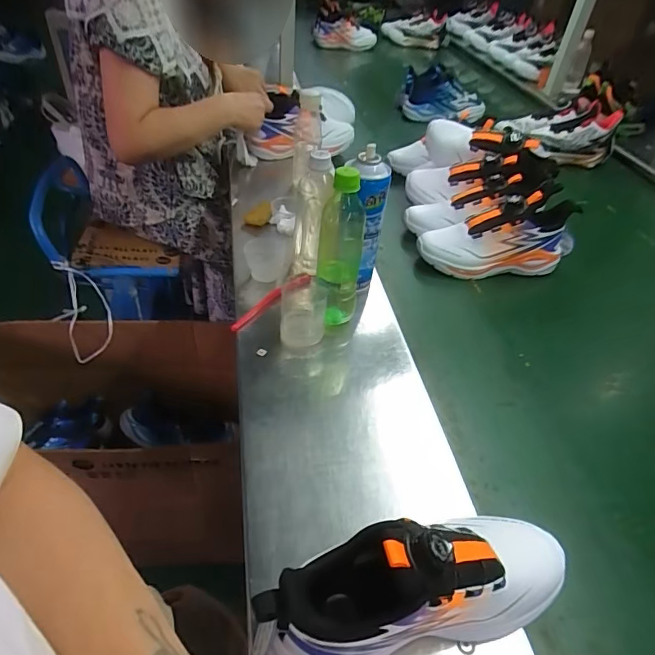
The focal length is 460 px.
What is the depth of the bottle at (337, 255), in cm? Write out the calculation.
Opposite edges: (348, 166), (332, 327)
Physical span ≈ 21.2 cm
Span in pixels = √((348 − 332)² + (327 − 166)²) = 162 px
Distance from the camera = focal length × physical span ÷ span in pixels = 460 × 21.2 ÷ 162 = 60.2 cm
